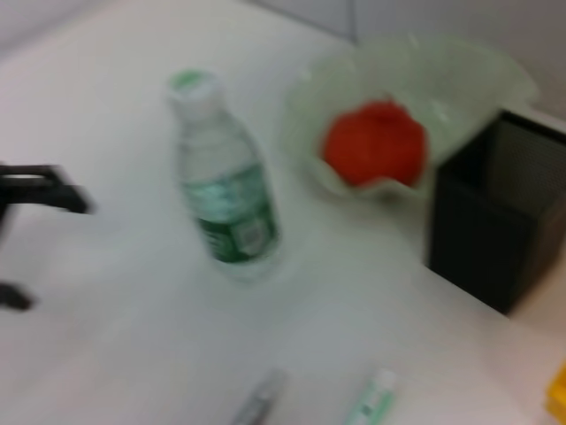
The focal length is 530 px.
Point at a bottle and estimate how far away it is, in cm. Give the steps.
Location: (225, 189)
Edge pixels: (179, 187), (262, 164)
Size in the image = sqrt((262 - 179)**2 + (187 - 164)**2) = 86 px
True size ~ 5.7 cm
Depth = focal length * true size / size in the image = 530 * 5.7 / 86 = 35.1 cm
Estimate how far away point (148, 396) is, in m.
0.373
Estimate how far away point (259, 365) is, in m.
0.375
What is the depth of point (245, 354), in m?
0.381
